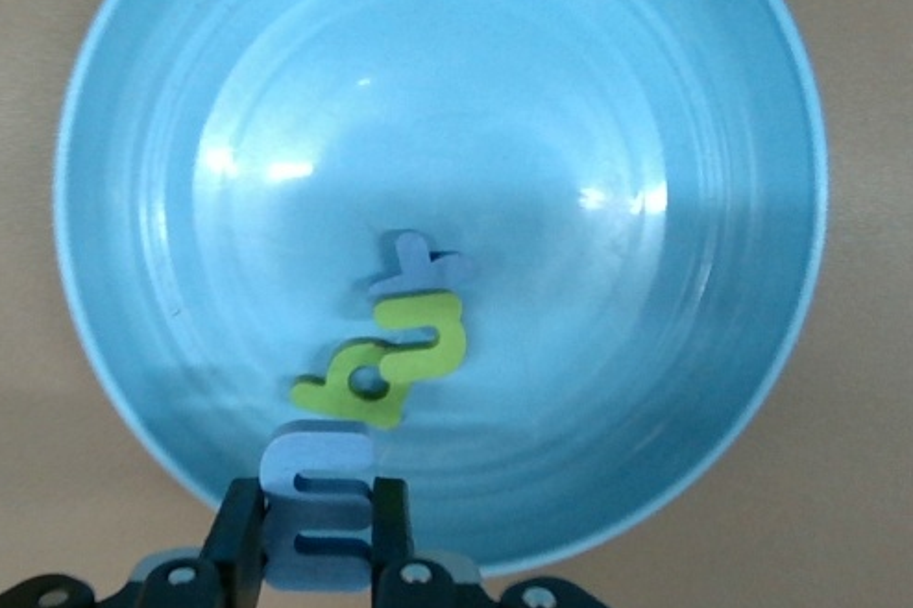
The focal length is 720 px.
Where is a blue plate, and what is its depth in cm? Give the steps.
Position in the image: (496, 39)
Edges: (56, 199), (825, 199)
Size in pixels = 825 - 56 = 769 px
Actual size ≈ 19.8 cm
Distance from the camera = focal length · actual size / size in pixels = 720 · 19.8 / 769 = 18.5 cm
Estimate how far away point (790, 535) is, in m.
0.23
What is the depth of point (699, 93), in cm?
19.8
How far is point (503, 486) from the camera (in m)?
0.21
